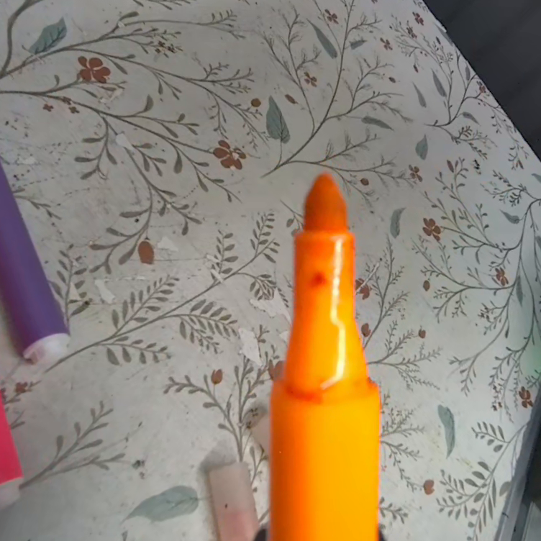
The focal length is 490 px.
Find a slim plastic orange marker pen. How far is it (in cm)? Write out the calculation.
Location: (326, 398)
Edges: (271, 441), (378, 442)
Apparent size = √((378 - 271)² + (442 - 441)²) = 107 px
Real size ≈ 1.4 cm
Distance from the camera = focal length × real size / apparent size = 490 × 1.4 / 107 = 6.4 cm
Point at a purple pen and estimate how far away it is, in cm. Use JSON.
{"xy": [14, 264], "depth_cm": 17.1}
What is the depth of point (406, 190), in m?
0.36
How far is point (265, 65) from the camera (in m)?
0.32
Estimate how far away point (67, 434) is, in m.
0.17
